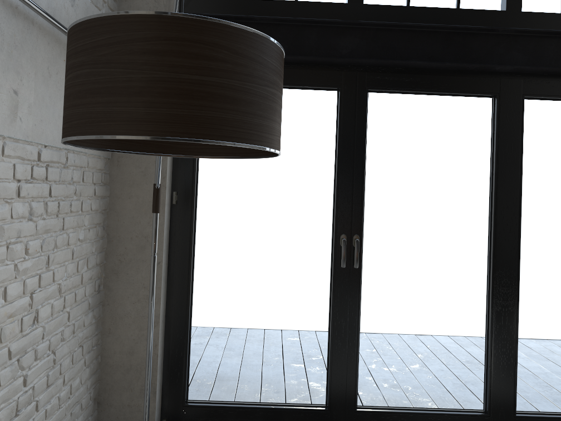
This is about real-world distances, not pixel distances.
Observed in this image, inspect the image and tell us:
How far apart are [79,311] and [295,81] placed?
182 cm

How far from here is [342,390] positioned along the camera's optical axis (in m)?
3.16

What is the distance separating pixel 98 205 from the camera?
2784 millimetres

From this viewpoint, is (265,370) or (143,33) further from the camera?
(265,370)

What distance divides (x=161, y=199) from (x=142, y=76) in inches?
78.9

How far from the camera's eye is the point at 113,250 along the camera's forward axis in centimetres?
297

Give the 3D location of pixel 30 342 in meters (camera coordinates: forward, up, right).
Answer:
(2.09, -0.55, -1.04)

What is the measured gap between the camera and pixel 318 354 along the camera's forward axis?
16.1 ft

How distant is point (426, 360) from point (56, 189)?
12.8ft

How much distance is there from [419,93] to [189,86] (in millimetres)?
2404

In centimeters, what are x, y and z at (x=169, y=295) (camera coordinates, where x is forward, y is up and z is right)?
(313, -53, -70)

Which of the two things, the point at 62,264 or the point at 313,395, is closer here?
the point at 62,264

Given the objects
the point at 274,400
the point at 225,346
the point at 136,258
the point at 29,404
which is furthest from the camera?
the point at 225,346

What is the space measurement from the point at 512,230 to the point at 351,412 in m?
1.53

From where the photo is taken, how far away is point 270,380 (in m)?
4.20

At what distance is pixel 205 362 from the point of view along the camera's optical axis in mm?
4563

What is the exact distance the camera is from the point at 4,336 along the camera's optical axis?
6.18ft

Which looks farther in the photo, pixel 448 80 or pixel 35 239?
pixel 448 80

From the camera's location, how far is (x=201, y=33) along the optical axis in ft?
3.39

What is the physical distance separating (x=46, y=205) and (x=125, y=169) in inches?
32.9

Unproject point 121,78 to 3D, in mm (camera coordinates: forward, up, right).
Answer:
(1025, 279, -336)

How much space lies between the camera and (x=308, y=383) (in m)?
4.15

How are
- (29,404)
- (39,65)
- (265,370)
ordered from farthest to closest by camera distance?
(265,370), (29,404), (39,65)
